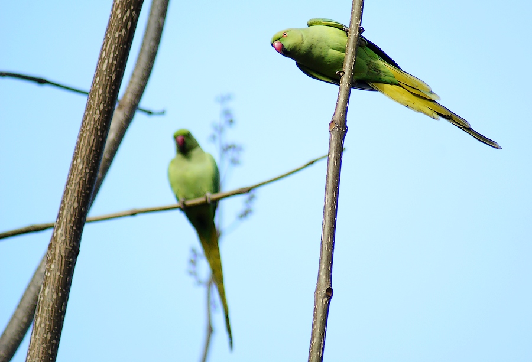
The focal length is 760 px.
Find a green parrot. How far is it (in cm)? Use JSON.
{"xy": [367, 69], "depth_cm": 113.5}
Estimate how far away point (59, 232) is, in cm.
73.6
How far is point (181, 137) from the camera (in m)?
1.234
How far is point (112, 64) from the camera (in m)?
0.741
